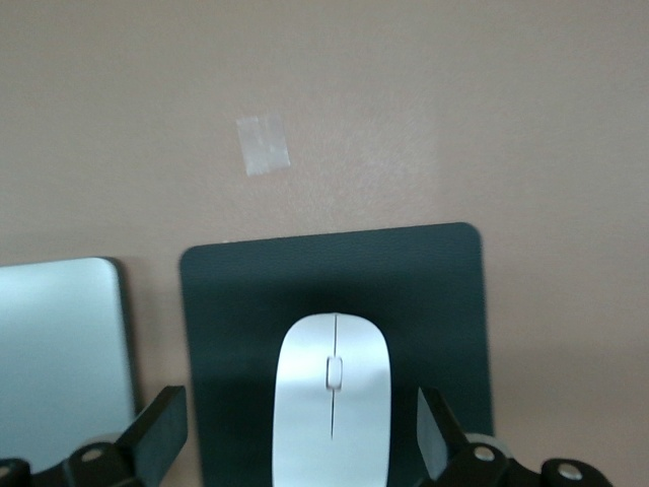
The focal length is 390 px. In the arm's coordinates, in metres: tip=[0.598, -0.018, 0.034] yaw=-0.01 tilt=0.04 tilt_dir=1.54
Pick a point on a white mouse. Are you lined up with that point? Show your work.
White mouse: pixel (334, 401)
Going straight down, the gripper lands at: (307, 369)
Gap right in the image ≈ 0.013 m
Gap up in the image ≈ -0.014 m
Image right, in the arm's axes = (cos(yaw), sin(yaw)) = (cos(-0.01), sin(-0.01)) = (1.000, -0.010)
Image up, in the arm's axes = (-sin(yaw), cos(yaw)) = (0.010, 1.000)
Move = gap right × image right + gap up × image up = 0.013 × (1.000, -0.010) + (-0.014) × (0.010, 1.000) = (0.013, -0.014) m
Target = tip + move = (0.598, -0.018) + (0.013, -0.014) = (0.611, -0.032) m
Length of the move = √(0.013² + (-0.014)²) = 0.019 m
Lined up (within 0.02 m)? 0.019 < 0.02, so yes
